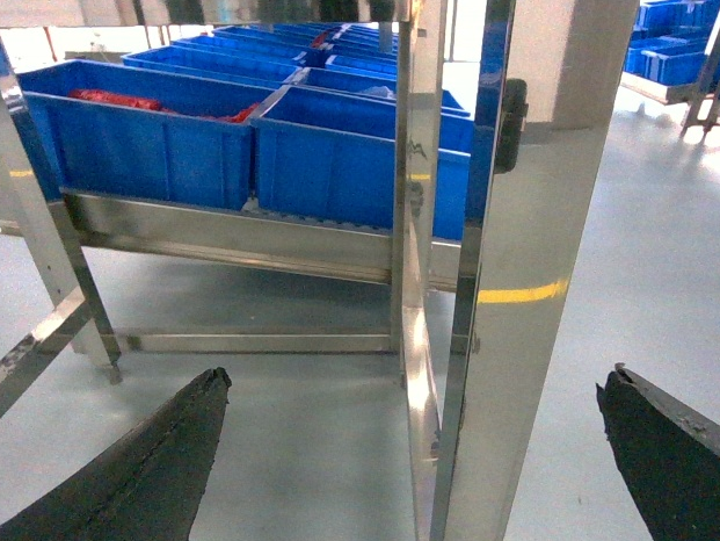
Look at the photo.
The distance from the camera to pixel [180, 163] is 0.842 m.
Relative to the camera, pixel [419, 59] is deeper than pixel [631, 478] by 0.548 m.
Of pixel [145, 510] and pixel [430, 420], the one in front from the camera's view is pixel [145, 510].
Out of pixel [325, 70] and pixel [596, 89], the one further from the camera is pixel [325, 70].
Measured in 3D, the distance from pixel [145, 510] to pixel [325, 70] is 1.524 m.
